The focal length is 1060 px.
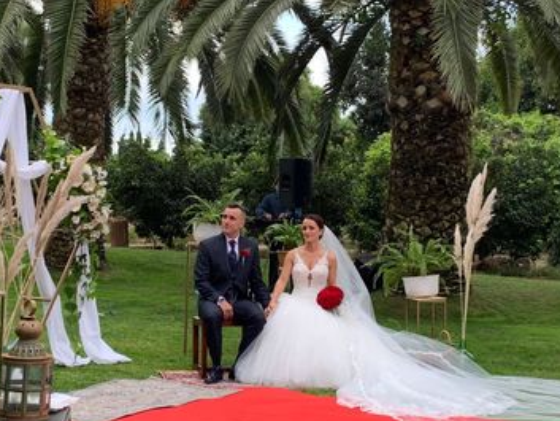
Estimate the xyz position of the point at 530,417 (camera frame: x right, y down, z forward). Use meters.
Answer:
(1.70, 1.40, 7.40)

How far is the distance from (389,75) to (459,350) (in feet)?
18.2

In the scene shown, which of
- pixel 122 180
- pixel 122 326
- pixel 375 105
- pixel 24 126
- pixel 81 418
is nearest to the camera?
pixel 81 418

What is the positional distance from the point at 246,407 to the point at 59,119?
869cm

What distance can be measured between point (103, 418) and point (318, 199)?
17.0 meters

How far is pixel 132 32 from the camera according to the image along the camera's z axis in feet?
41.7

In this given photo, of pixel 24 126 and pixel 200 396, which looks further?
pixel 24 126

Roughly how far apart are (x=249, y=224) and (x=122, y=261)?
3.97m

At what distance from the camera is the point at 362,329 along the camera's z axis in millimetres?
9052

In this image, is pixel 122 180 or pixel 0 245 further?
pixel 122 180

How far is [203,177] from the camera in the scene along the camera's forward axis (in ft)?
81.2

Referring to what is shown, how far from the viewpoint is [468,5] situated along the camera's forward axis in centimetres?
1112

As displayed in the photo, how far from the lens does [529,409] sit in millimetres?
7648

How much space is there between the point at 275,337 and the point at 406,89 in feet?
18.2

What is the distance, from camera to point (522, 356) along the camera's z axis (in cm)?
1060

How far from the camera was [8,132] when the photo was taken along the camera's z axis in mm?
9758

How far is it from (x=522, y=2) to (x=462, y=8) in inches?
119

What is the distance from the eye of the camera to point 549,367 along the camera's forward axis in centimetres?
991

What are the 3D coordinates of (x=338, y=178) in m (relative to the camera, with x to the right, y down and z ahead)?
(1.30, -0.71, 23.69)

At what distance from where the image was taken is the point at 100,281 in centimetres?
1640

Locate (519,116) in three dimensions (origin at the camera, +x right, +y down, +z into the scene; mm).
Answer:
(7087, -2779, 31667)

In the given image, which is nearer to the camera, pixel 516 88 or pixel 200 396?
pixel 200 396

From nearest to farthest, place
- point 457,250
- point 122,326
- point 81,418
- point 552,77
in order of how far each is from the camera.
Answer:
point 81,418 → point 457,250 → point 122,326 → point 552,77
